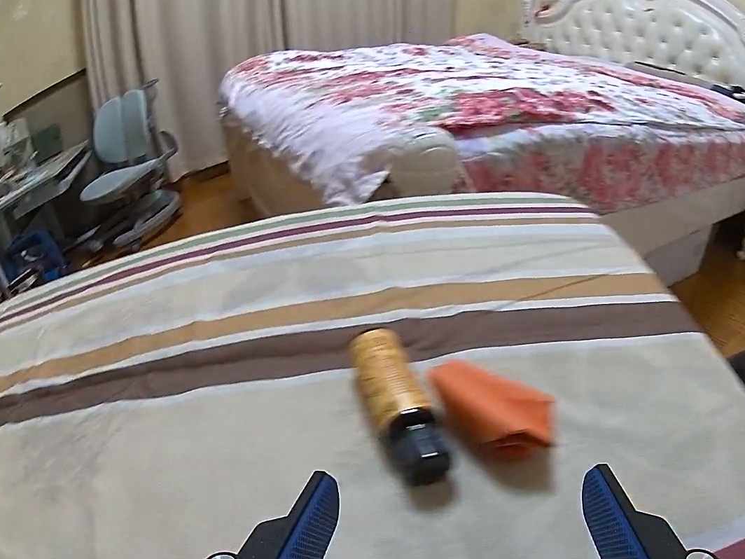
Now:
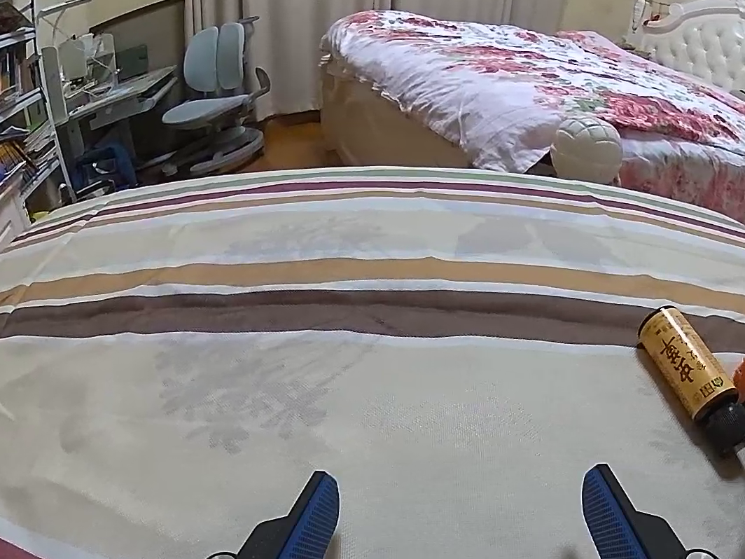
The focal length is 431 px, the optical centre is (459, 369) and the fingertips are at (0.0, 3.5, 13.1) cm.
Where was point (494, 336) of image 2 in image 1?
[222, 384]
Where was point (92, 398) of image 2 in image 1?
out of view
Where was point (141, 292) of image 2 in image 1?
[15, 390]
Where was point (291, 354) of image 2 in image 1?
[89, 426]
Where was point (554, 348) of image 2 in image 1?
[264, 386]
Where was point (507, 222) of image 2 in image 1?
[272, 268]
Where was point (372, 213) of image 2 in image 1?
[166, 289]
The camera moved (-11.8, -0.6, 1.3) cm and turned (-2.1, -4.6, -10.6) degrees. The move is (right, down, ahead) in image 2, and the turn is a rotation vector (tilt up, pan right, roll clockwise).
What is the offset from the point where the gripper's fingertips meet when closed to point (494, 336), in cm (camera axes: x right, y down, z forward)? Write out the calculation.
In image 1: (222, 384)
Lens distortion: too large to triangulate
Depth ≈ 18.7 cm
Right of the camera = (x − centre x) × depth / focal length = (494 − 459) × 18.7 / 431 = 1.5 cm
Down from the camera = (y − centre y) × depth / focal length = (336 − 369) × 18.7 / 431 = -1.4 cm
From the fingertips = (right, down, depth) − fingertips = (1.5, -1.4, 18.7) − (0.0, 3.5, 13.1) = (1.5, -4.9, 5.6) cm
Would closing now pinch that exact spot? no
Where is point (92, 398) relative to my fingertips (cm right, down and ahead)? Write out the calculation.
In image 1: out of view, so can't triangulate
Depth ≈ 14.3 cm
Right of the camera ≈ -16.8 cm
Down from the camera ≈ 1.4 cm
From the fingertips = (right, down, depth) − fingertips = (-16.8, 1.4, 14.3) − (0.0, 3.5, 13.1) = (-16.8, -2.1, 1.2) cm
Would closing now pinch that exact spot? no
